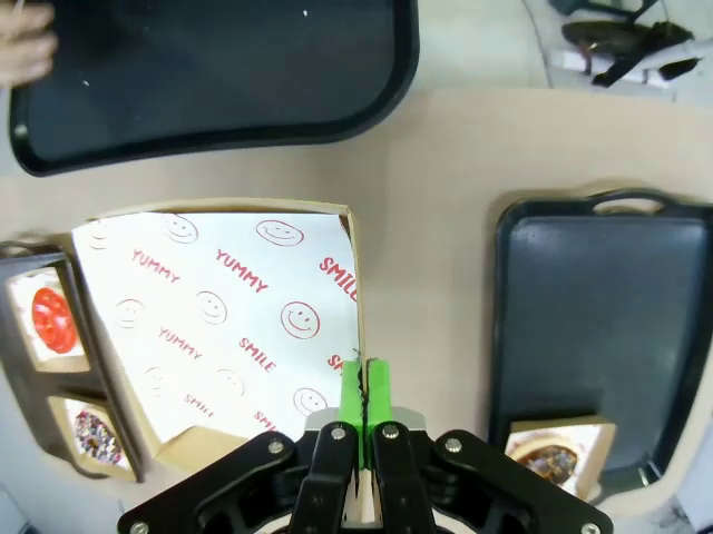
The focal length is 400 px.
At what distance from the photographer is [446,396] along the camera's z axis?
16.61 inches

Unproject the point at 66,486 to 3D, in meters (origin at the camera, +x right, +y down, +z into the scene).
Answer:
(-0.631, 0.450, 0.612)

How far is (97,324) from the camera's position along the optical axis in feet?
1.480

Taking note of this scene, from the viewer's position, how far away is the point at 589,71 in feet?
3.146

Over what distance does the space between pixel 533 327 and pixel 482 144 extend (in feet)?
0.615

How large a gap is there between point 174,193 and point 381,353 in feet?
0.897

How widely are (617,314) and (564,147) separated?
0.184 metres

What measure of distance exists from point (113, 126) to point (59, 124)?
97 mm

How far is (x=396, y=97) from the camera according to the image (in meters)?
0.322

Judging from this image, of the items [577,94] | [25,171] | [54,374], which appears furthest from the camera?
[54,374]

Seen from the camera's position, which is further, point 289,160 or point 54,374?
point 54,374

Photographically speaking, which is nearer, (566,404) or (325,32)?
(325,32)

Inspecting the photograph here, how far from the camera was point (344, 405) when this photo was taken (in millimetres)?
117

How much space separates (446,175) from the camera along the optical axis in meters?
0.353

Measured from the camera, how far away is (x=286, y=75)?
0.332m

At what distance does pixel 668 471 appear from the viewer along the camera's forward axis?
1.423 ft

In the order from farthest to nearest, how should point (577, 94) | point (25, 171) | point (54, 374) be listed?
point (54, 374)
point (25, 171)
point (577, 94)

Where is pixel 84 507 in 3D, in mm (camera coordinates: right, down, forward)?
(-605, 505, 627)

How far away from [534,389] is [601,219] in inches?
7.65

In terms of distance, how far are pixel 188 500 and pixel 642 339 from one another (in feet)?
1.517

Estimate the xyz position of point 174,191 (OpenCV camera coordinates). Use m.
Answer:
(-0.195, -0.088, 0.385)

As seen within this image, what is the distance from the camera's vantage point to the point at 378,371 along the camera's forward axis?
13.0 cm

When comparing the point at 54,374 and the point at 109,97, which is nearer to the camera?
the point at 109,97
